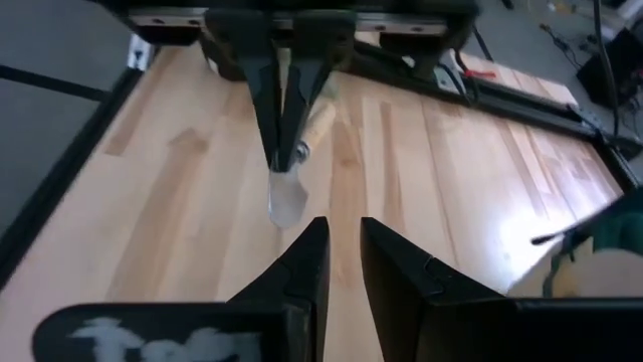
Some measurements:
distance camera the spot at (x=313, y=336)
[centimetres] 6.3 cm
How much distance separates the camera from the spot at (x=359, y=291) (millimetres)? 294 mm
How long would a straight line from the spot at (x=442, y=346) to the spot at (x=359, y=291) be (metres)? 0.253 m
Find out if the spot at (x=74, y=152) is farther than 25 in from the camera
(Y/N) N
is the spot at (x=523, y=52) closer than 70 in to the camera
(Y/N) N
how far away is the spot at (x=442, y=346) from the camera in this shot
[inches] 2.1 in
